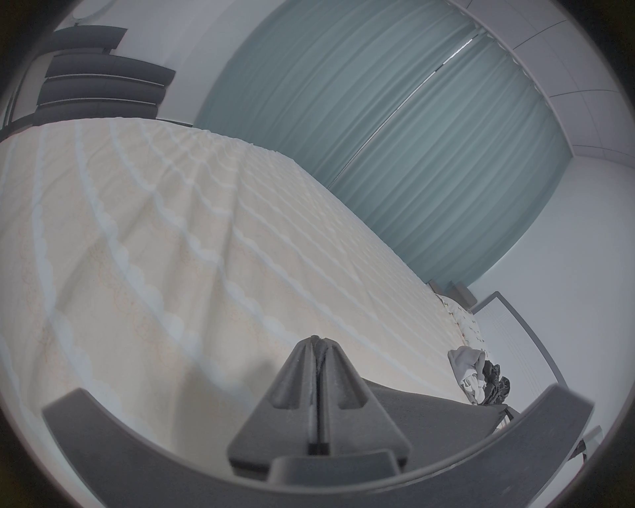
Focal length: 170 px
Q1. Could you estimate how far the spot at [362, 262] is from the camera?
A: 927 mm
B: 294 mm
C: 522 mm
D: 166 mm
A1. C

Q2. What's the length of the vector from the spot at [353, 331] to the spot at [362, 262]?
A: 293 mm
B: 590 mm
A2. A

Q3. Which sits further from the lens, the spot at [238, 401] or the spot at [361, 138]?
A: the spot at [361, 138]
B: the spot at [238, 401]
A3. A

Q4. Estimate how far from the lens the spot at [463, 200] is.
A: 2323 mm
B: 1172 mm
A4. B

